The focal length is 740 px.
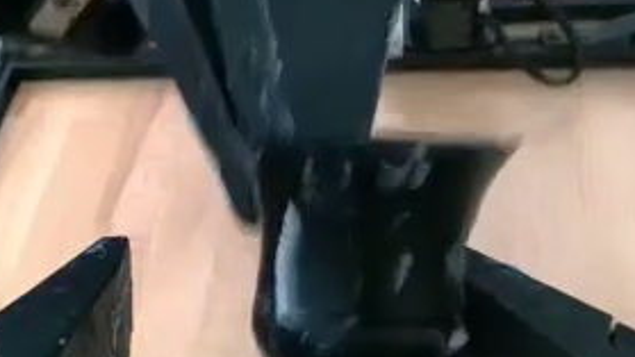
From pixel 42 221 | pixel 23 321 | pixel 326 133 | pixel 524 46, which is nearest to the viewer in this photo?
pixel 23 321

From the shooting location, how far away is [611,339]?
0.077 meters

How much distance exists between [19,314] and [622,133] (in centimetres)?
51.7

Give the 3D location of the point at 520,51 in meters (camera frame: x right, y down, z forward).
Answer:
(0.145, -0.094, 0.568)

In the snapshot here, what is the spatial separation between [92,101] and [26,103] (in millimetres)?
60

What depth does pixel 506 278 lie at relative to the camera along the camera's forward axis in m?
0.092

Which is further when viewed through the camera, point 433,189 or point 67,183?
point 67,183

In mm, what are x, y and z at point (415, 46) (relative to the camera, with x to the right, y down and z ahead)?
(71, -100, 572)

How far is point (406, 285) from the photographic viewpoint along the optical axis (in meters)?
0.077

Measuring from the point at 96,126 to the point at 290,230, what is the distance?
0.527m

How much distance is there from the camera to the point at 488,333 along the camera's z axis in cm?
8.5

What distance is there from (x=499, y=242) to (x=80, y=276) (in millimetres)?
424

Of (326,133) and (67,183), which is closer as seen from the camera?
(326,133)

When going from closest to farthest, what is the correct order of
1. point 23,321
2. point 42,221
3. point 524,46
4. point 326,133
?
point 23,321 < point 326,133 < point 42,221 < point 524,46

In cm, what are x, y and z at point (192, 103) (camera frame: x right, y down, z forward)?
(-1.8, -1.1, 10.3)

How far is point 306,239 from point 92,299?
2.5 centimetres

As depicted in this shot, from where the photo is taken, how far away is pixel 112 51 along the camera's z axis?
20.0cm

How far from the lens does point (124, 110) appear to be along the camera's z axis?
0.584 meters

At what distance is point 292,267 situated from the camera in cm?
7.9

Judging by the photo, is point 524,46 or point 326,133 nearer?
point 326,133

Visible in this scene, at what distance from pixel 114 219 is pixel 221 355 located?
0.135 meters

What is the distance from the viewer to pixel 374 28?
101mm

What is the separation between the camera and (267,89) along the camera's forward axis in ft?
0.297
